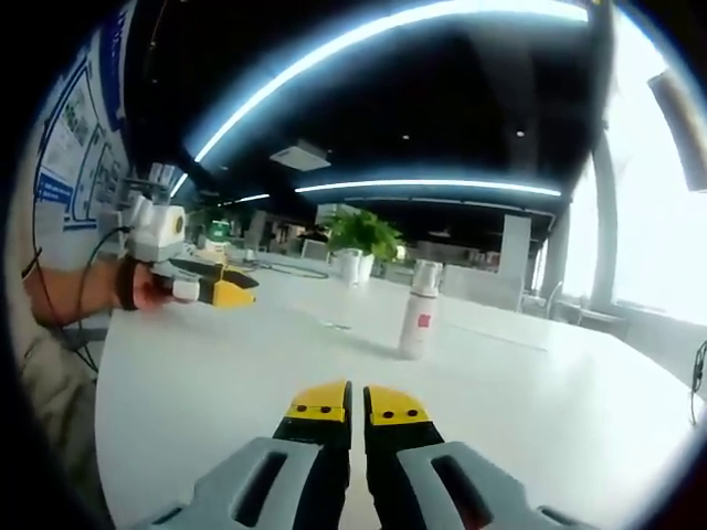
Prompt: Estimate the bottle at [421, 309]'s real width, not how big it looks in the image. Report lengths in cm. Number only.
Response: 3.5

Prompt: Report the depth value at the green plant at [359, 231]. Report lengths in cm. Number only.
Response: 92.1

